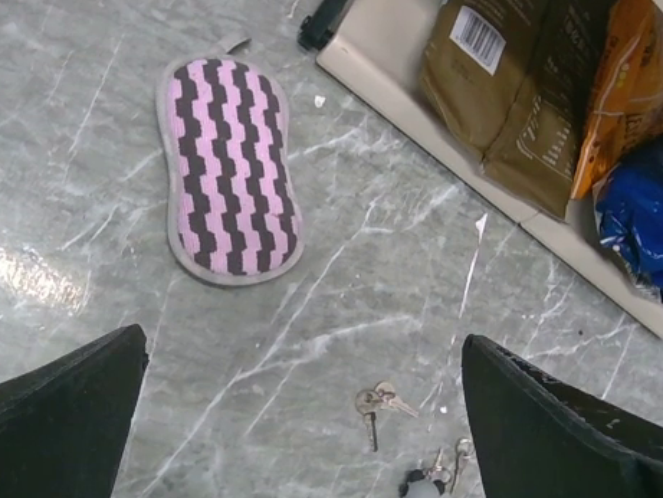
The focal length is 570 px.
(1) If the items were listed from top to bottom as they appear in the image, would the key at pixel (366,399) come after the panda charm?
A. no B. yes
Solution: A.
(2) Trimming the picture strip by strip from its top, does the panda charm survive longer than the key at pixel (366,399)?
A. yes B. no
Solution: A.
